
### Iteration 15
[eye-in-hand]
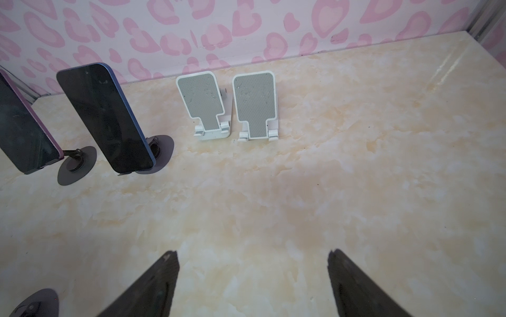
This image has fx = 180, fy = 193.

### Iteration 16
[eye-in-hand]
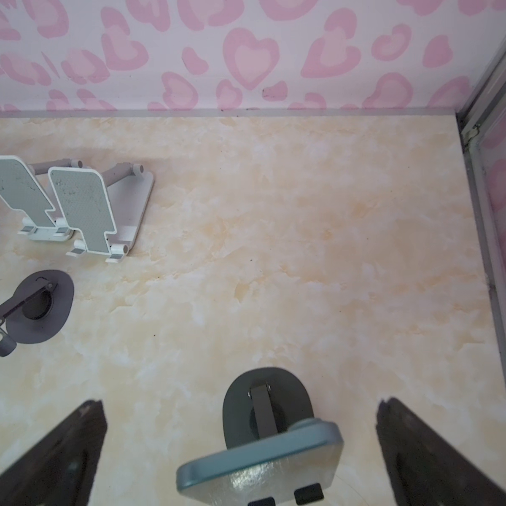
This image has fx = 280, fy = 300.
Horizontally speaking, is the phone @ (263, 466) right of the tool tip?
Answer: yep
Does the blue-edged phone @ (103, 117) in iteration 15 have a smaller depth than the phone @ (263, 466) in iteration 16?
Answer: nope
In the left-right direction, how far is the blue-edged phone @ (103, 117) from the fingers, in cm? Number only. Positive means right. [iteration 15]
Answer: -20.2
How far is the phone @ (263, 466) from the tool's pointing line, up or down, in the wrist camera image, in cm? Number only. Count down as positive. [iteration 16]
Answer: 3.4
